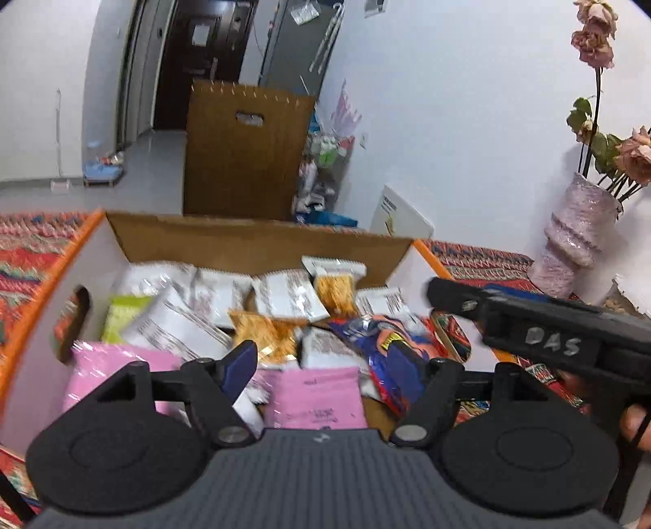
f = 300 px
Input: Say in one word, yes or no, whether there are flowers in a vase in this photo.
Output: Yes
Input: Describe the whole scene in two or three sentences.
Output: A black gripper reaches toward a cardboard box holding many small packets, including silver, pink, gold and blue ones, on a red patterned cloth. To the right, pinkish flowers stand in a textured vase against a white wall. In the background are a large brown cardboard piece, a dark door and a grey floor.
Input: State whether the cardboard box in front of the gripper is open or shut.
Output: Open
Input: distance camera the spot at (97, 122)
Output: about 181.5 centimeters
Input: What's the camera's distance to the box @ (252, 243)?
Output: about 27.4 centimeters
Input: What's the distance between the box @ (252, 243) and the spot at (97, 122)?
Output: about 271.0 centimeters
